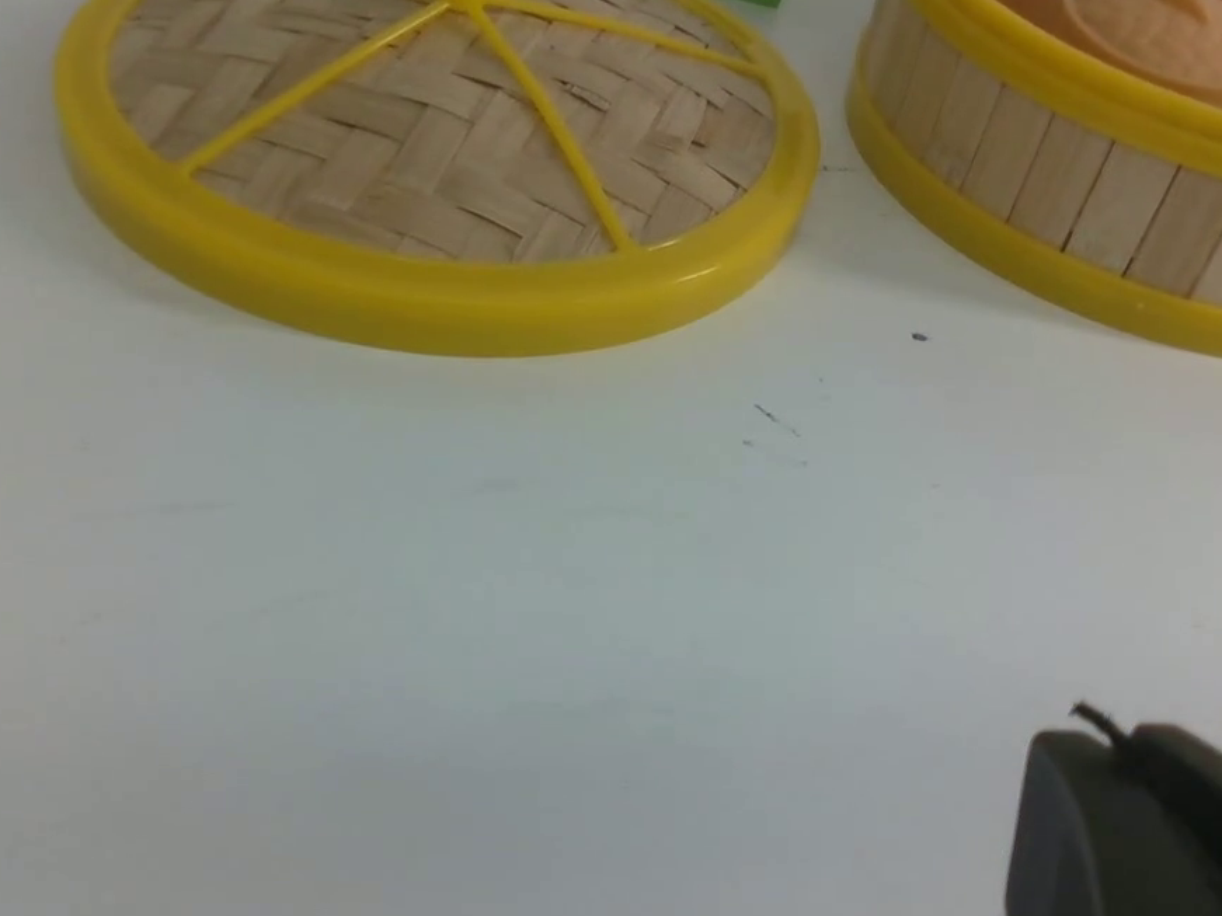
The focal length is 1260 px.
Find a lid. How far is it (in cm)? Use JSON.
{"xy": [439, 152], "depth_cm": 32.6}
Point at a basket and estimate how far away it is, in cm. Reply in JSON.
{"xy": [1111, 194], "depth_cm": 34.8}
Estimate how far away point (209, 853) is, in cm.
21.2
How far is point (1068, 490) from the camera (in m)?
0.313
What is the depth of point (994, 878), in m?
0.232
